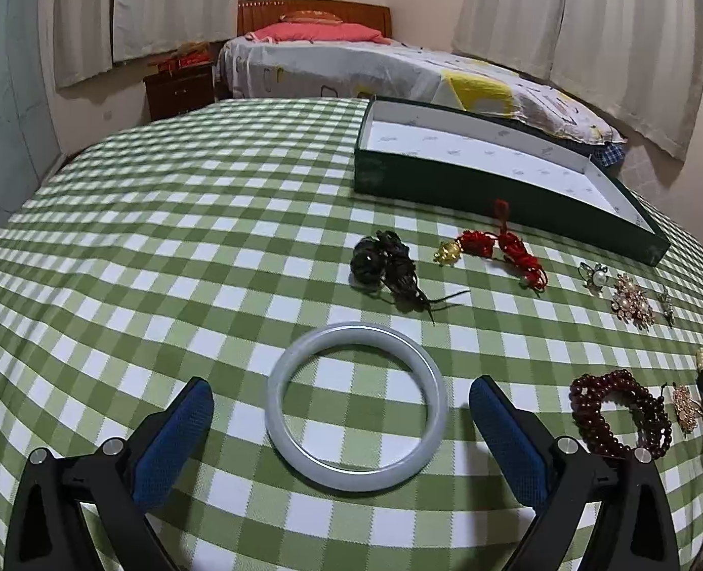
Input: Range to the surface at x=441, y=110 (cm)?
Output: 33.2 cm
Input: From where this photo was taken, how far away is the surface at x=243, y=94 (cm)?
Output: 139.8 cm
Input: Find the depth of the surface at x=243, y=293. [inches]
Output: 5.7 in
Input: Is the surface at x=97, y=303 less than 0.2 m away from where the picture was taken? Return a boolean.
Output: true
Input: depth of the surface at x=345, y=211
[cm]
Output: 20.1 cm
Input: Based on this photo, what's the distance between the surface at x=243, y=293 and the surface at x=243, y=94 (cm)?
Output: 171.6 cm
